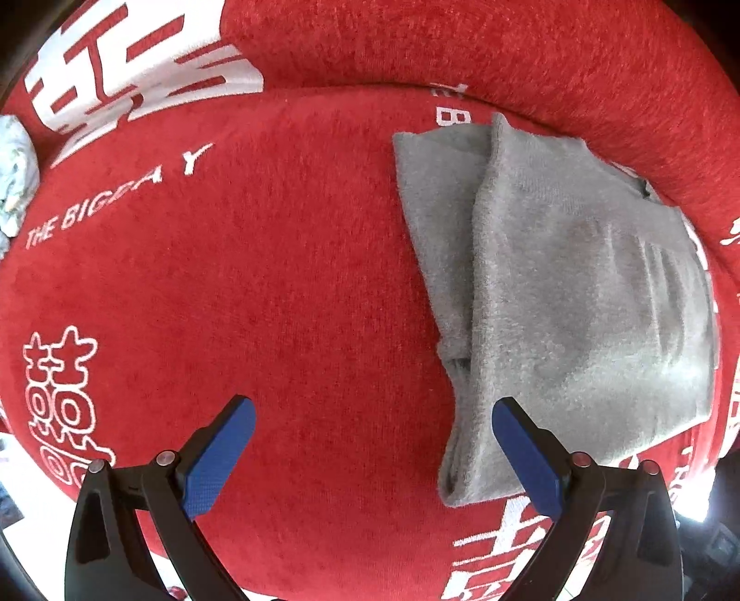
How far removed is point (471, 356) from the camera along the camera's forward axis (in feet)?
0.44

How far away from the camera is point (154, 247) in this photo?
0.485ft

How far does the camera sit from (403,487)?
0.14m

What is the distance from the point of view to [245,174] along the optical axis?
0.16 m

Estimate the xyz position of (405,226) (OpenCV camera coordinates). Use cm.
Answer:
(2.0, -5.2, 16.4)

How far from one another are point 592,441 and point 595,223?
0.535 feet

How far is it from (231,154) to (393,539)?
28.0 cm

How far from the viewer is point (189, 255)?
5.95 inches

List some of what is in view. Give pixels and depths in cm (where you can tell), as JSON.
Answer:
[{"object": "folded grey garment", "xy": [569, 296], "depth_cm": 14.7}, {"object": "crumpled pale cloth", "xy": [14, 180]}, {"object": "red cloth", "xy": [259, 287], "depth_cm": 15.4}]

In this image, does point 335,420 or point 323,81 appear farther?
point 323,81

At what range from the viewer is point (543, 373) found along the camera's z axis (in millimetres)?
140

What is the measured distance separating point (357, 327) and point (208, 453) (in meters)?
0.10

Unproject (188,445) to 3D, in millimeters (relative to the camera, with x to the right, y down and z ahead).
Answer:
(-57, 41, 68)

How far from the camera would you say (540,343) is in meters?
0.14

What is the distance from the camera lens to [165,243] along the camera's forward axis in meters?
0.15

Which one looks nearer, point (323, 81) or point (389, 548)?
point (389, 548)

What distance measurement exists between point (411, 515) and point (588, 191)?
28.2cm

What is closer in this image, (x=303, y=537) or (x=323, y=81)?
(x=303, y=537)
